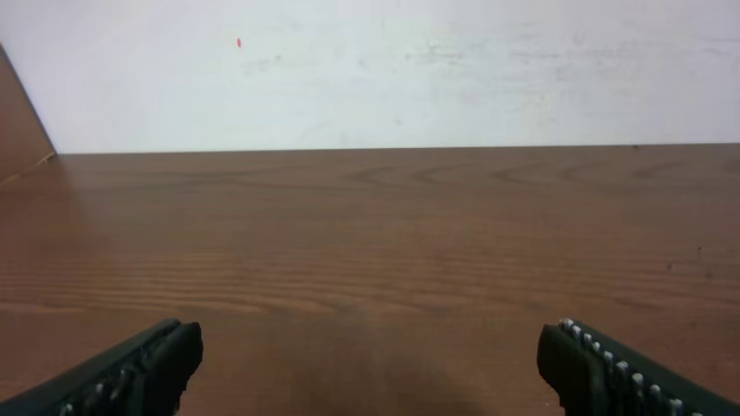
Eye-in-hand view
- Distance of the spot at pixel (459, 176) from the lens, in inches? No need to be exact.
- 21 in
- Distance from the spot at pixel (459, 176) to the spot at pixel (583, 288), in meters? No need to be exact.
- 0.24 m
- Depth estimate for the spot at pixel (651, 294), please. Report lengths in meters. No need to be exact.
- 0.33 m
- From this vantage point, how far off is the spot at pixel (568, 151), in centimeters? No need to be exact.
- 59 cm
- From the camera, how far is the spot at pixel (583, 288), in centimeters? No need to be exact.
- 33 cm
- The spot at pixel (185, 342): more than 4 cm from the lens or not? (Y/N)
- Y
